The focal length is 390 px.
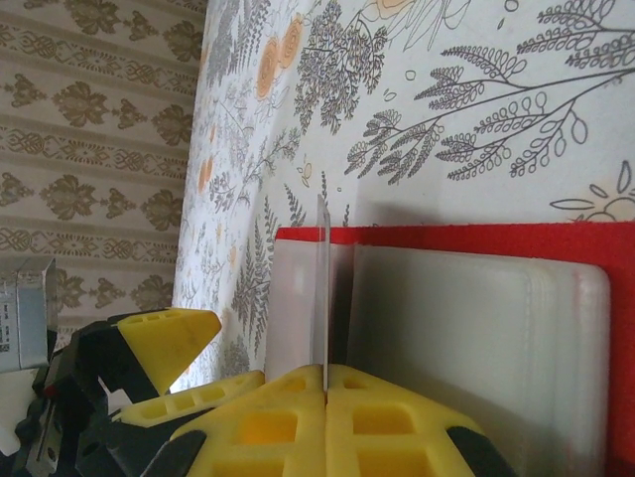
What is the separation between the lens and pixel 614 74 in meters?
0.066

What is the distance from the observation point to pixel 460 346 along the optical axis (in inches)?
2.98

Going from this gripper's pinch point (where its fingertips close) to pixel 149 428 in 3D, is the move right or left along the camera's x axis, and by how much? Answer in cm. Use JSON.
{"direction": "left", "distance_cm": 6.4}

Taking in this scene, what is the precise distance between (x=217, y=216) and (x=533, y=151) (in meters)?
0.298

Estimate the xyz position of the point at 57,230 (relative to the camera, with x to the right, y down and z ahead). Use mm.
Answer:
(-393, -12, 572)

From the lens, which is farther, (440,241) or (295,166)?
(295,166)

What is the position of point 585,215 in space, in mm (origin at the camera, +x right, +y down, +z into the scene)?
(47, -4, 68)

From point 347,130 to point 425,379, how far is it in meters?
0.098

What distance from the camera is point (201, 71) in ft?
1.813

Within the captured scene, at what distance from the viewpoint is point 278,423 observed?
0.072m

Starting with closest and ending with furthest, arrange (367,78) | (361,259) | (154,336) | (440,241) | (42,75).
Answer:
1. (440,241)
2. (361,259)
3. (367,78)
4. (154,336)
5. (42,75)

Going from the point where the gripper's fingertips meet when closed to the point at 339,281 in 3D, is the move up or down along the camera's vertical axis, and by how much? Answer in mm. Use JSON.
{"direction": "up", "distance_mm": 22}

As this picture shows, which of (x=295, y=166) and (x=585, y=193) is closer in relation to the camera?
(x=585, y=193)

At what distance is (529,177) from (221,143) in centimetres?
32.5

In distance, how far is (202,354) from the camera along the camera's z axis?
1.120 feet

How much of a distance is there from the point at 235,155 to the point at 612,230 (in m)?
0.281

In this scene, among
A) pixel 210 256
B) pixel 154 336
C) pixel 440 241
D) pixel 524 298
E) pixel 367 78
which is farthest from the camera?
pixel 210 256

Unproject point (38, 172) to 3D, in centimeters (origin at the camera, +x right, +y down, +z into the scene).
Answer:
(-41.3, -9.6, 56.0)

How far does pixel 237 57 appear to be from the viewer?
1.134 ft

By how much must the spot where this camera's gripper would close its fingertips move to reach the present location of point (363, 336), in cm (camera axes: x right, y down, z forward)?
(1.1, -0.9, 1.4)

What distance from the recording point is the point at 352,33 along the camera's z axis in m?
0.154

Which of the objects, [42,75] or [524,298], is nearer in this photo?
[524,298]

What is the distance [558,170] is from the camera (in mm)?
73

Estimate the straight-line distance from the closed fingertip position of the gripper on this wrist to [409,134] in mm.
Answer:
74

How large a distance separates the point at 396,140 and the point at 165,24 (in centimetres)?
66.1

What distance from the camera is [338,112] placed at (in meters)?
0.158

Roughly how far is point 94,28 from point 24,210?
0.963 ft
